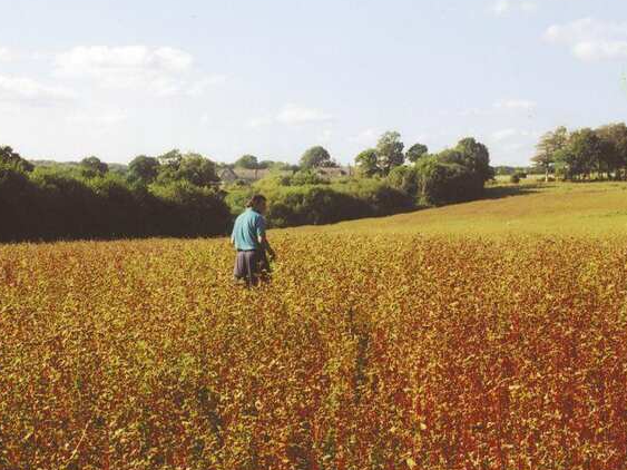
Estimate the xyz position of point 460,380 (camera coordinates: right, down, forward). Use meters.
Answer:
(1.38, 1.37, 6.26)

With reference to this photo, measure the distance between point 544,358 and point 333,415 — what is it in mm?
2882

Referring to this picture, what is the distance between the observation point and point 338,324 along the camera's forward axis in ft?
27.3

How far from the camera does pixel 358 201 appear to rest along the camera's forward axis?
79.8 metres

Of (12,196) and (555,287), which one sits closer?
(555,287)

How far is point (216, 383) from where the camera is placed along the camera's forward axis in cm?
649

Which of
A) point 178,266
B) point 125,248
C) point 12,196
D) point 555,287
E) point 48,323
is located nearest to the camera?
point 48,323

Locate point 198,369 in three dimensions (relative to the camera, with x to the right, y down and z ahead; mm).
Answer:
(-1150, 1345, 6536)

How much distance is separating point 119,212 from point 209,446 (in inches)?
1787

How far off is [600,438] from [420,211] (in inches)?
2908

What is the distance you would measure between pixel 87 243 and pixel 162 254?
7858 mm

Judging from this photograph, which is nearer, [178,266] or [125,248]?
[178,266]

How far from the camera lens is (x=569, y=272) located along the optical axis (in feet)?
41.8

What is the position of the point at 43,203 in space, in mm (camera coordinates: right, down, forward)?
(-17260, -2028, 41725)

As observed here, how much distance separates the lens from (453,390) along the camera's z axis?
20.2ft

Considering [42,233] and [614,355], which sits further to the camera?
[42,233]

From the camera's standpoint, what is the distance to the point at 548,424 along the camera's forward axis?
5604mm

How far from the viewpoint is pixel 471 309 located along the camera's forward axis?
29.2 feet

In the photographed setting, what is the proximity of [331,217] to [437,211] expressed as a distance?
1174 cm

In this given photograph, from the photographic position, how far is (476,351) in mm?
7396

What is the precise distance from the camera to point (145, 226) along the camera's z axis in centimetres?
4991

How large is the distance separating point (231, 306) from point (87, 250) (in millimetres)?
13200

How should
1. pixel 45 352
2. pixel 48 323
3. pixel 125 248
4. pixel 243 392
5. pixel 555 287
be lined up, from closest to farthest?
pixel 243 392
pixel 45 352
pixel 48 323
pixel 555 287
pixel 125 248
